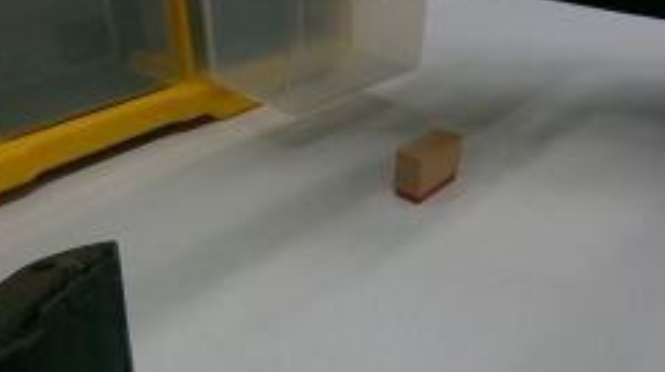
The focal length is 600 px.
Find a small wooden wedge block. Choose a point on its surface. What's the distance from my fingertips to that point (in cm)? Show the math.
Where the fingertips would meet: at (418, 285), depth ≈ 11.4 cm
Small wooden wedge block: at (429, 155), depth ≈ 28.3 cm
Forward = object depth - fingertip depth = 28.3 - 11.4 = 16.9 cm
Right of the fingertips ≈ 2.0 cm
Down from the fingertips ≈ -5.0 cm
Straight-line distance = √(forward² + right² + down²) = √(16.9² + 2.0² + (-5.0)²) = 17.7 cm
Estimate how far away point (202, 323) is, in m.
0.221
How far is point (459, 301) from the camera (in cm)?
23.4
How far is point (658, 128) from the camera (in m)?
0.372
